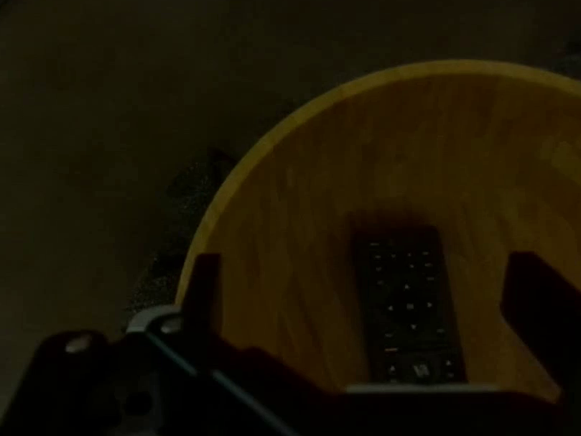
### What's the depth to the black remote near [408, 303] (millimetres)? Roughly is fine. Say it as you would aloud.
three hundred thirty millimetres

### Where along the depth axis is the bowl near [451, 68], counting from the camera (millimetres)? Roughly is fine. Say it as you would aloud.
two hundred fifty-two millimetres

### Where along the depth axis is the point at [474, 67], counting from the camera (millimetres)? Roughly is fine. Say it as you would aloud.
two hundred fifty-three millimetres

